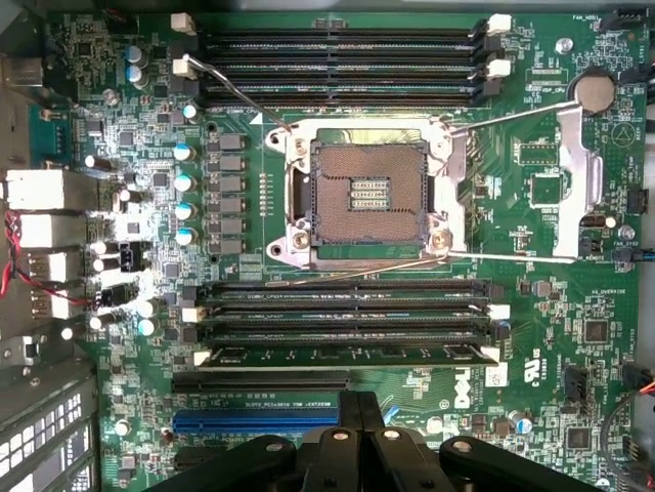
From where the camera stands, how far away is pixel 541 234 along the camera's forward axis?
209 mm

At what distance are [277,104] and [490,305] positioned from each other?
14.5 centimetres

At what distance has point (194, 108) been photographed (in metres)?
0.196

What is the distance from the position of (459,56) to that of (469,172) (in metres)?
0.057

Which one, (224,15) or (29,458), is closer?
(29,458)

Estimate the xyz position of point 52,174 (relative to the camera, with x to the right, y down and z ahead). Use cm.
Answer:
(-12.0, -3.3, 17.5)

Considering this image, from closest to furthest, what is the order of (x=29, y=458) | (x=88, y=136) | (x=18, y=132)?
(x=29, y=458) < (x=18, y=132) < (x=88, y=136)

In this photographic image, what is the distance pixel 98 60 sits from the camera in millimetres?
201

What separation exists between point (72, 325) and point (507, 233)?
0.229 meters

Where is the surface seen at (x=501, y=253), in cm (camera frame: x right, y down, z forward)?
(9.2, 0.2, 21.0)

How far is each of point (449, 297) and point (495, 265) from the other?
3.0 cm

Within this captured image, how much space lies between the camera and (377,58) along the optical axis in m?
0.199

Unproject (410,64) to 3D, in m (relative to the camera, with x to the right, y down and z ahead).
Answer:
(0.042, -0.093, 0.200)

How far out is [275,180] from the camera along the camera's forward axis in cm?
20.6

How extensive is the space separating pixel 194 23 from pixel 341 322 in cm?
16.1

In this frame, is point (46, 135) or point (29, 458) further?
point (46, 135)

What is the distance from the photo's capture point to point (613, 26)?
20.1cm

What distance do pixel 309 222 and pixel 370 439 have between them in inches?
4.68

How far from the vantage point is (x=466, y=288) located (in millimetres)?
205

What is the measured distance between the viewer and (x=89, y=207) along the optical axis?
19.9 centimetres

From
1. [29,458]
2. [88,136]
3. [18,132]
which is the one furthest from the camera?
[88,136]

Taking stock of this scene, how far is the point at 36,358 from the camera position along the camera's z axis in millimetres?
185
